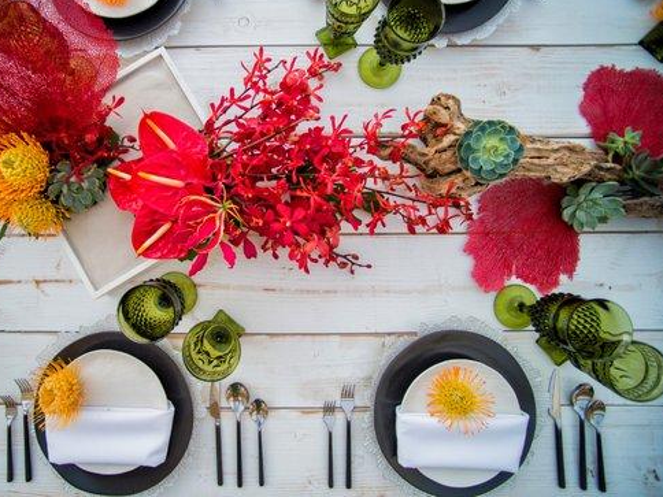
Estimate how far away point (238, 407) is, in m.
1.231
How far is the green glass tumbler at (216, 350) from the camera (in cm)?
107.7
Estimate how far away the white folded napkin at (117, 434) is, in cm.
115.2
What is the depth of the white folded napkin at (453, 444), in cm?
114.2
